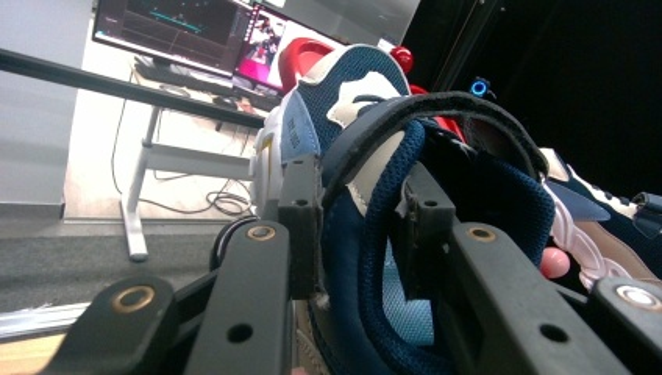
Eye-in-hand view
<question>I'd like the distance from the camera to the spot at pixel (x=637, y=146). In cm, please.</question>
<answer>111.4</answer>
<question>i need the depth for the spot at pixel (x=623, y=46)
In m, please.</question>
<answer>1.145</answer>
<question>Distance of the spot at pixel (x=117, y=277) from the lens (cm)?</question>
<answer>131.2</answer>
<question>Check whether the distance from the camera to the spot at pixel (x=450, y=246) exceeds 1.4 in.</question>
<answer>yes</answer>
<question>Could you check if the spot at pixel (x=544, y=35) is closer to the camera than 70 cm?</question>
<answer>no</answer>
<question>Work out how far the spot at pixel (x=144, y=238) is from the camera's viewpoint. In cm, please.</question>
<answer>157.3</answer>
